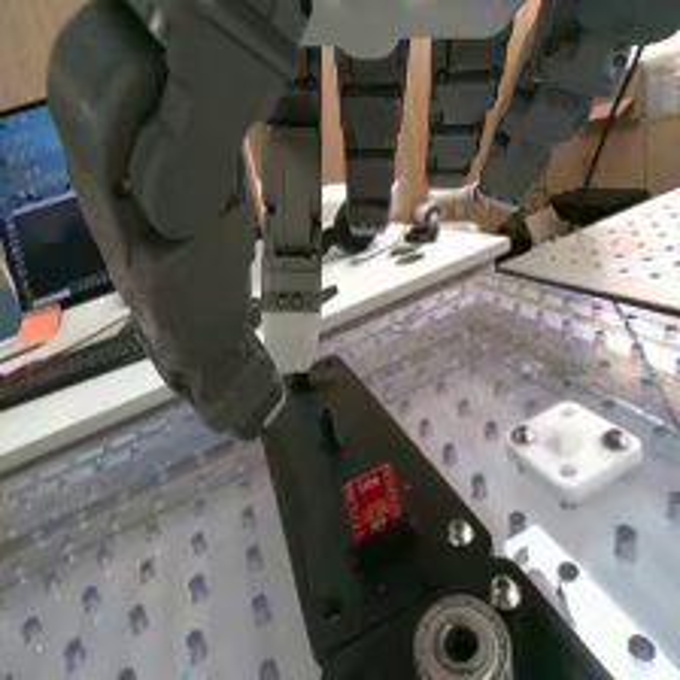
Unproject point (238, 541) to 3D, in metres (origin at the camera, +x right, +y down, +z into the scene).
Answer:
(-0.050, 0.072, 0.194)

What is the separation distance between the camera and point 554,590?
0.440ft

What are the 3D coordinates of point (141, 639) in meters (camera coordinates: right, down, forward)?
(-0.080, 0.089, 0.163)

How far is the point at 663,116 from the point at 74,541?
2940 mm

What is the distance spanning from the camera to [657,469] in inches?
6.36

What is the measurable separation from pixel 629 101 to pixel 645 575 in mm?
2952

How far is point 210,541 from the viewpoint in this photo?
199 mm

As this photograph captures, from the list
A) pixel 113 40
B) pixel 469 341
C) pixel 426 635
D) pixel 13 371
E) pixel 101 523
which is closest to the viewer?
pixel 113 40

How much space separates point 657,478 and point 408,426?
0.369 feet

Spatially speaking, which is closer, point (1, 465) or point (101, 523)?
point (101, 523)

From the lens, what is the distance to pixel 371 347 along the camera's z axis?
0.34 metres

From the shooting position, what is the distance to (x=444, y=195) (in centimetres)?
260.9

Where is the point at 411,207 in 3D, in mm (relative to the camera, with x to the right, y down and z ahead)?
(435, -641, 2709)

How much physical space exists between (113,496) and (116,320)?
0.91 metres

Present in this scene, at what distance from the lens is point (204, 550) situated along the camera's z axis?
194mm

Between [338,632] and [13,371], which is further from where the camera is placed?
[13,371]

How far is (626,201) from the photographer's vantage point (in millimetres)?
1962

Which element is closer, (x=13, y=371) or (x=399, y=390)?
(x=399, y=390)

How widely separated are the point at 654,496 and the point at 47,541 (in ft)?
0.98

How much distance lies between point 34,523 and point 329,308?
0.48 metres

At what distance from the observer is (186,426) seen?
309mm

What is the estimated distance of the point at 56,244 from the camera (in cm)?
88.3

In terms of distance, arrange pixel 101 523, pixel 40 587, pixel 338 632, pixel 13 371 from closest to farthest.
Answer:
1. pixel 338 632
2. pixel 40 587
3. pixel 101 523
4. pixel 13 371
